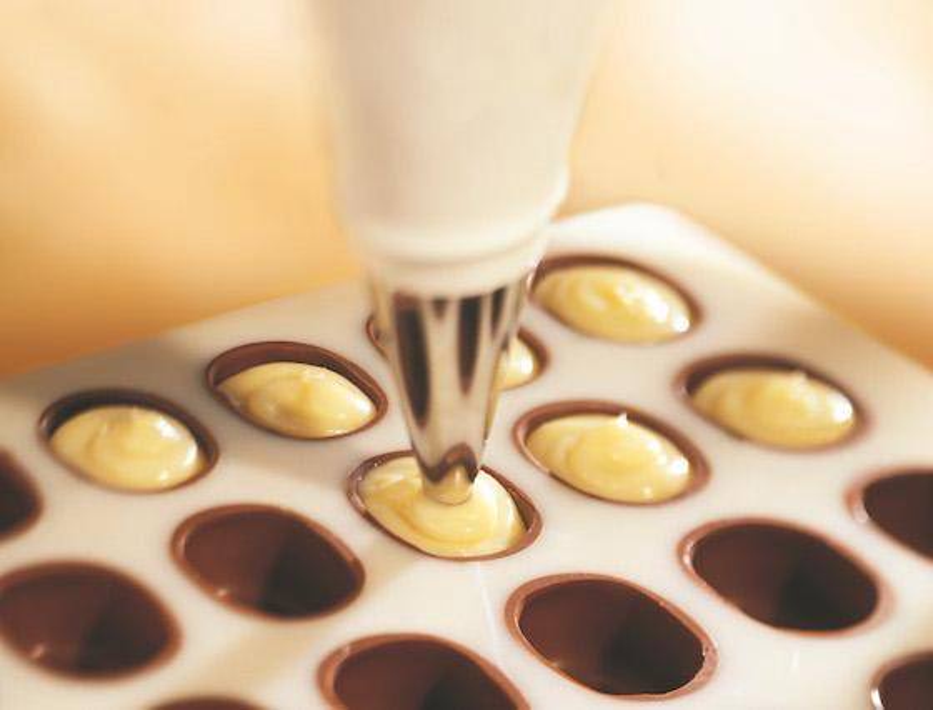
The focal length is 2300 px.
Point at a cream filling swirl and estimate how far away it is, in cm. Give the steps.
Pixel: (440, 519)
Edges: (359, 489), (523, 534)
Span in the image = √((523 − 359)² + (534 − 489)²) = 170 px
Physical span ≈ 2.8 cm
Distance = focal length × physical span / span in the image = 2300 × 2.8 / 170 = 37.9 cm
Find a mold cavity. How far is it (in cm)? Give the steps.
Pixel: (610, 635)
Edges: (508, 602), (712, 669)
Span in the image = √((712 − 508)² + (669 − 602)²) = 215 px
Physical span ≈ 3.5 cm
Distance = focal length × physical span / span in the image = 2300 × 3.5 / 215 = 37.4 cm
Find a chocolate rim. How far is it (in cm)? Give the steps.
Pixel: (655, 597)
Edges: (508, 597), (717, 662)
Span in the image = √((717 − 508)² + (662 − 597)²) = 219 px
Physical span ≈ 3.5 cm
Distance = focal length × physical span / span in the image = 2300 × 3.5 / 219 = 36.8 cm
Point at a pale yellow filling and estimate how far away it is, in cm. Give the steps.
Pixel: (777, 407)
Edges: (695, 392), (853, 420)
Span in the image = √((853 − 695)² + (420 − 392)²) = 160 px
Physical span ≈ 2.9 cm
Distance = focal length × physical span / span in the image = 2300 × 2.9 / 160 = 41.7 cm
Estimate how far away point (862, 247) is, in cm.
49.4
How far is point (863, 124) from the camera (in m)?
0.51
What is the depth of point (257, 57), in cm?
45.3
